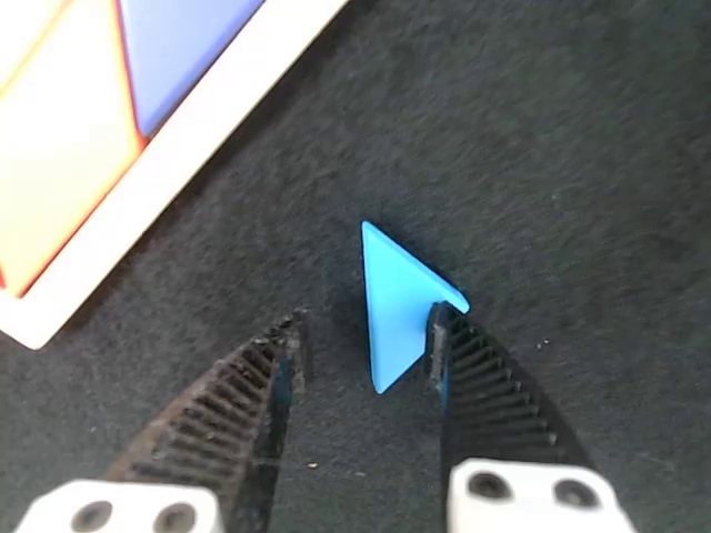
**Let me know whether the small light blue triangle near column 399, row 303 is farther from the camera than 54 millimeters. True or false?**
True

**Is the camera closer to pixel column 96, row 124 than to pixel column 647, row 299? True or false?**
True

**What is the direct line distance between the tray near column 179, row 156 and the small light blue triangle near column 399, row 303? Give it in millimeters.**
64

